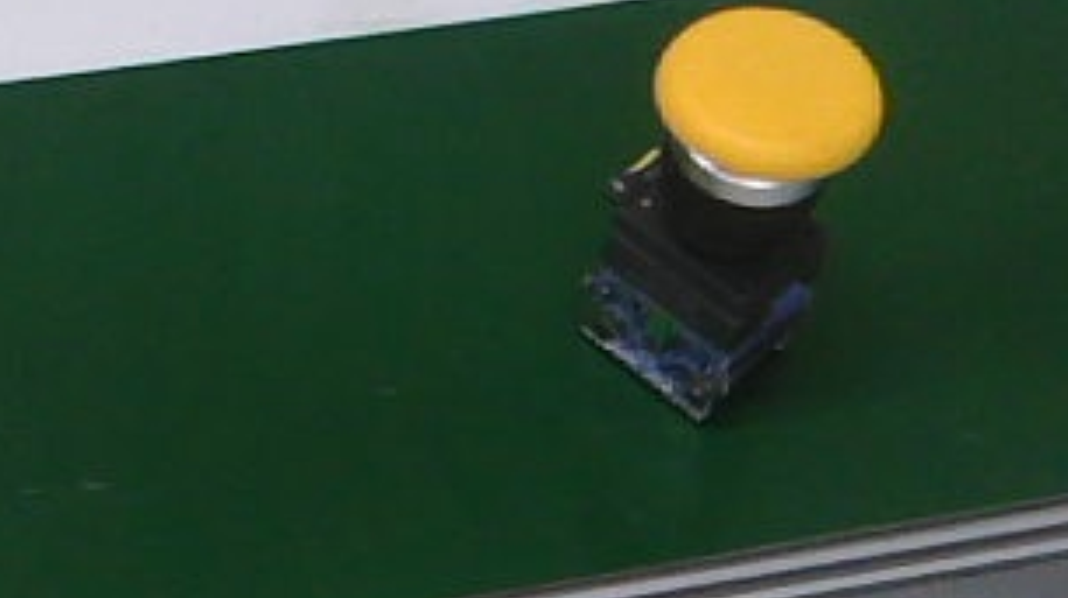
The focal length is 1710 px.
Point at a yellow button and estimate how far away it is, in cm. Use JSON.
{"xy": [768, 89], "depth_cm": 29.2}
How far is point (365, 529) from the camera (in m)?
0.328
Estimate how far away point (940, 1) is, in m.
0.413
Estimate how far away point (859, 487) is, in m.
0.336
